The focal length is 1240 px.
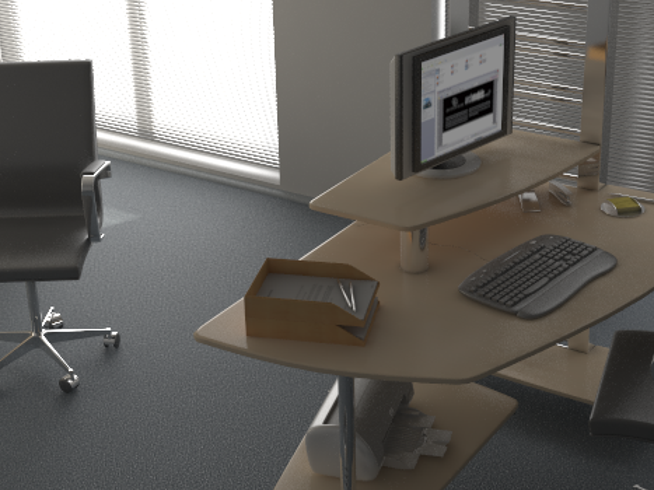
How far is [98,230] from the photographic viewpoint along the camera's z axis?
13.7ft

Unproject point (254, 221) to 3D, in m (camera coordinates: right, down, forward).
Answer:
(-0.33, -0.11, 5.61)

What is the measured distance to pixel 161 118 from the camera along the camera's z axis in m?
6.23

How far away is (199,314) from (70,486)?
3.72 ft

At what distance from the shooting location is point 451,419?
3.64 metres

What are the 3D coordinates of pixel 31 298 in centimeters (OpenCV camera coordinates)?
(-105, 19, 440)

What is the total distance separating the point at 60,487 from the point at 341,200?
1260 mm

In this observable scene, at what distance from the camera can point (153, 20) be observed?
5.99 m

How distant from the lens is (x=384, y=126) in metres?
5.40

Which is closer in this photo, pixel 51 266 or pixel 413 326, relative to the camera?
pixel 413 326

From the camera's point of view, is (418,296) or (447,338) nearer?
(447,338)

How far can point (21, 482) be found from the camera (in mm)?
3872

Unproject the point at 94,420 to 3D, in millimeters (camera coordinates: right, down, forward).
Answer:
(-782, 590, 4176)

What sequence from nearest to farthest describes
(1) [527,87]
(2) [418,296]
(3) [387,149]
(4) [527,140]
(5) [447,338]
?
(5) [447,338] < (2) [418,296] < (4) [527,140] < (1) [527,87] < (3) [387,149]

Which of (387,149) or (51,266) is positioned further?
(387,149)

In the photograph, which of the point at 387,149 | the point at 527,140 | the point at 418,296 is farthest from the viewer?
the point at 387,149

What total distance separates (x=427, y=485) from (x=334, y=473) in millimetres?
252

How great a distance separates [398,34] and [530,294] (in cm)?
213

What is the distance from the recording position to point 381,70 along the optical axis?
5.29 meters

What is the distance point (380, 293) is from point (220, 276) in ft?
6.01

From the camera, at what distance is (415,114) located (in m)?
3.51

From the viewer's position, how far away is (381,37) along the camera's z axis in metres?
5.23

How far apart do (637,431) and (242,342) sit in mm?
1009
